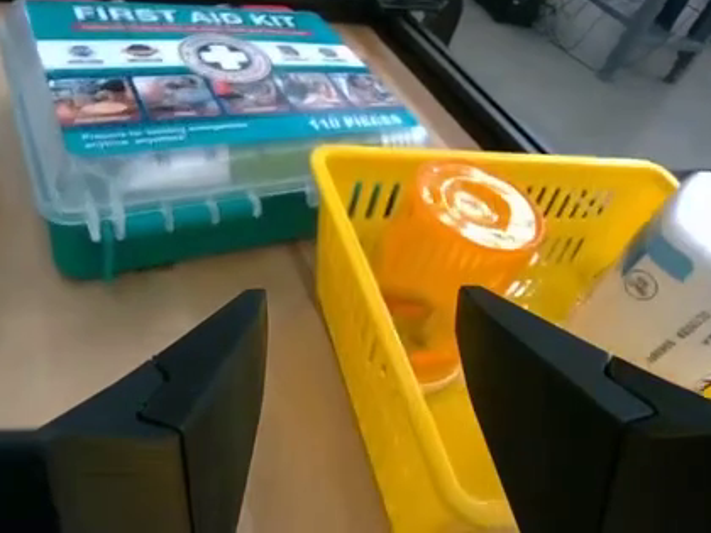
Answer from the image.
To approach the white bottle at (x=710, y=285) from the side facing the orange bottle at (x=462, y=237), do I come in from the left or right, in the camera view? left
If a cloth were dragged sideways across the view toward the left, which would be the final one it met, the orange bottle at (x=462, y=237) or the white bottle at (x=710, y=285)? the orange bottle
